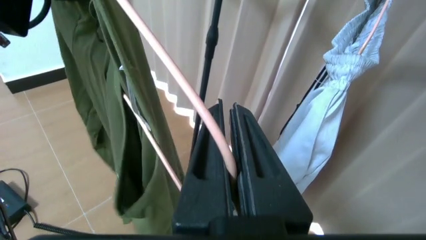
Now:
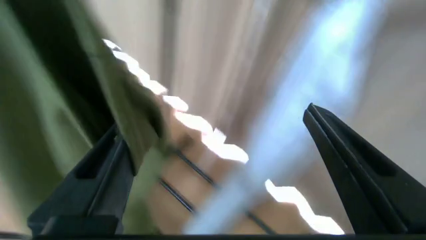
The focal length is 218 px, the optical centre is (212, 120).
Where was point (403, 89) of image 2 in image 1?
[414, 135]
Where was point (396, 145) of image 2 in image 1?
[414, 187]
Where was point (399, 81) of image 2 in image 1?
[410, 128]
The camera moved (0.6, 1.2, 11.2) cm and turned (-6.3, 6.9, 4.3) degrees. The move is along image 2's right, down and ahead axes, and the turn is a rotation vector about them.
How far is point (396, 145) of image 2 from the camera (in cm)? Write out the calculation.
Match in image 1: (414, 187)
Lens distortion: small
Without the rotation = (414, 187) rotated by (6.3, -6.9, -4.3) degrees = (369, 144)
Shift in x = 369 − 396 = -27 px
Pixels from centre = 369 − 212 = 157 px
Depth = (focal length × move right − pixels from centre × move ahead) / shift = (218 × 0.6 − 157 × 11.2) / (-27) = (130.8 − 1758.4) / (-27) = -1627.6 / (-27) = 60.3 cm
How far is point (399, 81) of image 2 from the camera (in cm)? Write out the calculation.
Match in image 1: (410, 128)
Lens distortion: small
Without the rotation = (410, 128) rotated by (6.3, -6.9, -4.3) degrees = (367, 92)
Shift in x = 367 − 399 = -32 px
Pixels from centre = 367 − 212 = 155 px
Depth = (focal length × move right − pixels from centre × move ahead) / shift = (218 × 0.6 − 155 × 11.2) / (-32) = (130.8 − 1736) / (-32) = -1605.2 / (-32) = 50.2 cm
